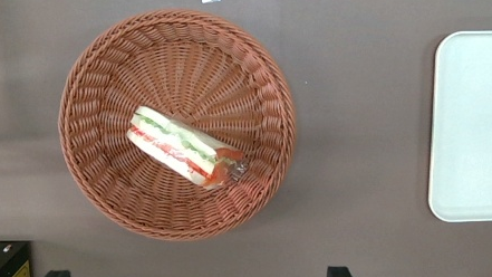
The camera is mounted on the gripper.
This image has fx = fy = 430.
If a printed copy of the photo were rotated by 180 degrees once, where would the reddish-brown wicker basket @ <93, 88> be, right or left?
(A) left (B) right

B

Would the part of the reddish-brown wicker basket @ <93, 88> survive a crop that discards the left half of the image?
(A) yes (B) no

B

